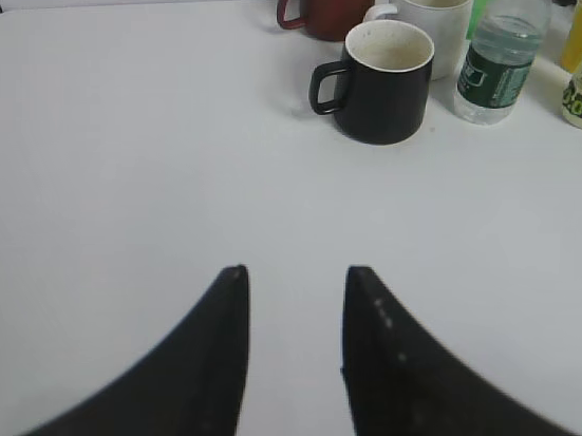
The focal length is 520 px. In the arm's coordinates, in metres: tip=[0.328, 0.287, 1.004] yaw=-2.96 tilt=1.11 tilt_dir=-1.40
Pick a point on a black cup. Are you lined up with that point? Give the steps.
Black cup: at (380, 82)
Spot straight below the gripper: below the picture
Error right in the picture ≈ 0.083 m
Error up in the picture ≈ 0.304 m
Picture right, in the arm's axes = (cos(yaw), sin(yaw)) = (cos(-2.96), sin(-2.96)) = (-0.984, -0.181)
Picture up, in the arm's axes = (-sin(yaw), cos(yaw)) = (0.181, -0.984)
Move = error right · picture right + error up · picture up = 0.083 · (-0.984, -0.181) + 0.304 · (0.181, -0.984) = (-0.027, -0.314) m
Goal = tip + move = (0.328, 0.287) + (-0.027, -0.314) = (0.301, -0.027) m
Length of the move = √((-0.027)² + (-0.314)²) = 0.315 m
Lined up (within 0.02 m)? 0.315 ≥ 0.02, so no
